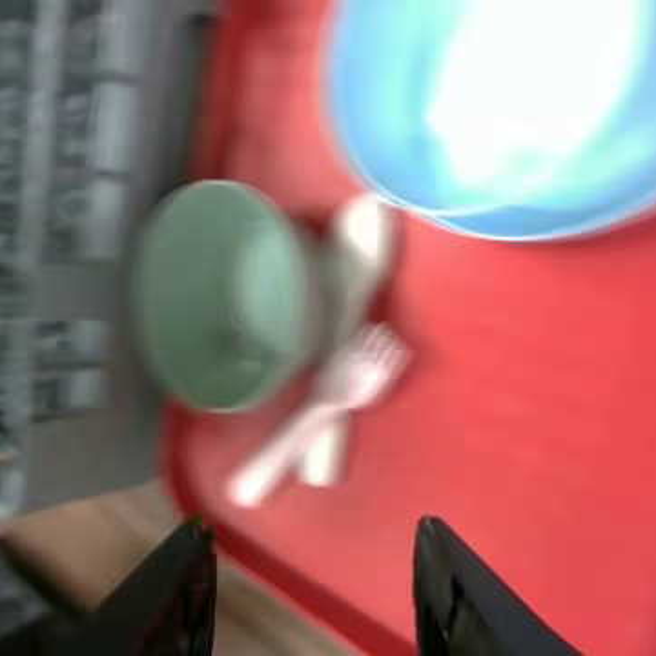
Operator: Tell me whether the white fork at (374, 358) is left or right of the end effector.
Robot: The white fork? right.
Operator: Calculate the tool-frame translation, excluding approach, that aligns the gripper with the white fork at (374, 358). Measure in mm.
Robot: You'd move 29 millimetres to the right and 64 millimetres down.
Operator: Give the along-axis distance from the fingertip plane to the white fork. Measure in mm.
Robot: Approximately 187 millimetres.
